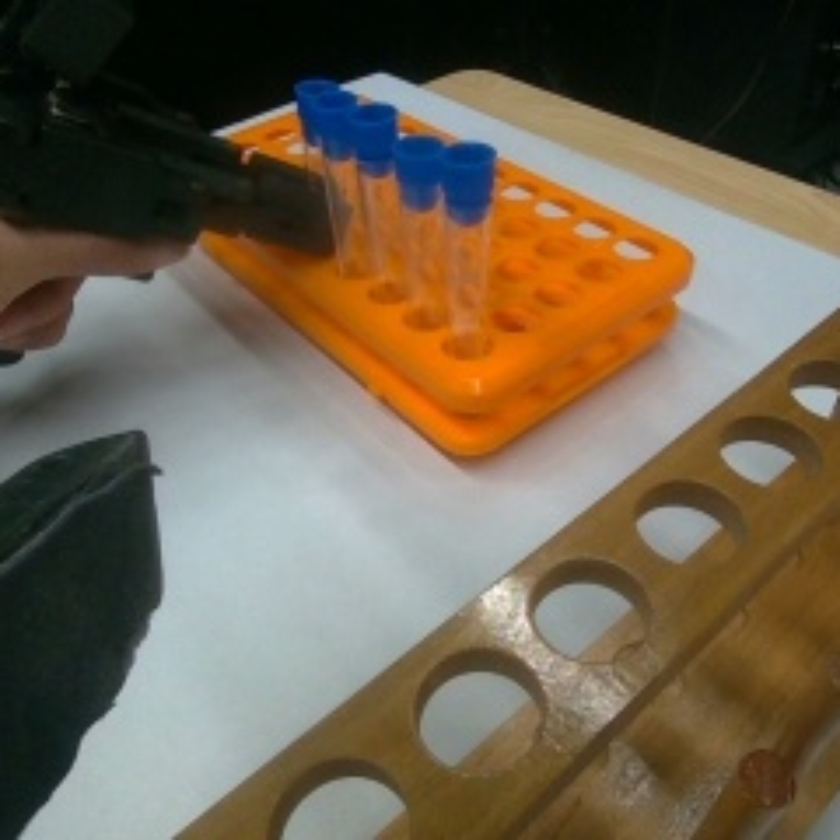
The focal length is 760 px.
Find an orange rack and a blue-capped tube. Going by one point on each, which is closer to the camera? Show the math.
Orange rack: at (589, 271), depth ≈ 30.3 cm
Blue-capped tube: at (467, 155), depth ≈ 21.8 cm
Comparison: 21.8 < 30.3
Closer to the camera: blue-capped tube
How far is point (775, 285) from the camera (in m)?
0.364
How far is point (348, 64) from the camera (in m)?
1.328
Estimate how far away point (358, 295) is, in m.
0.292
